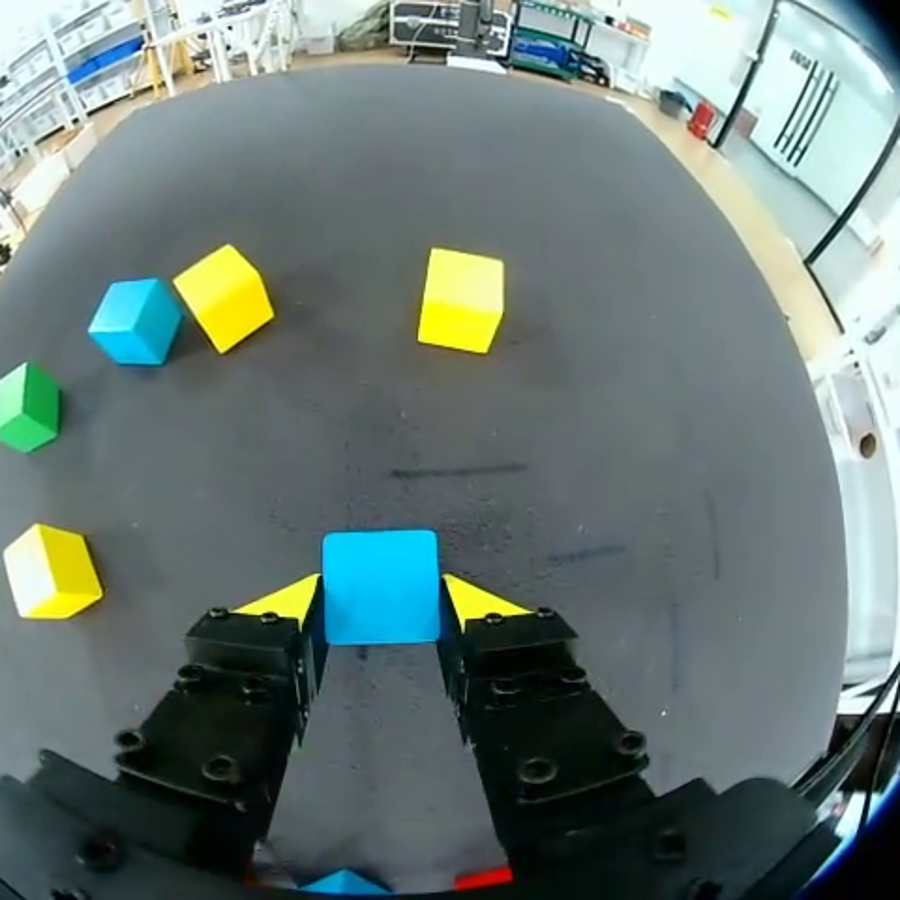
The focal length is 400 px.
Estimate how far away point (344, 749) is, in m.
0.109
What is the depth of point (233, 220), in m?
0.197
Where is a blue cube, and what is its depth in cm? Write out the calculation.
Location: (379, 587)
Edges: (325, 588), (440, 586)
Size in the image = sqrt((440 - 325)**2 + (588 - 586)**2) = 115 px
Physical size ~ 3.0 cm
Distance from the camera = focal length * physical size / size in the image = 400 * 3.0 / 115 = 10.4 cm
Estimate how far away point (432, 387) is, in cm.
16.0
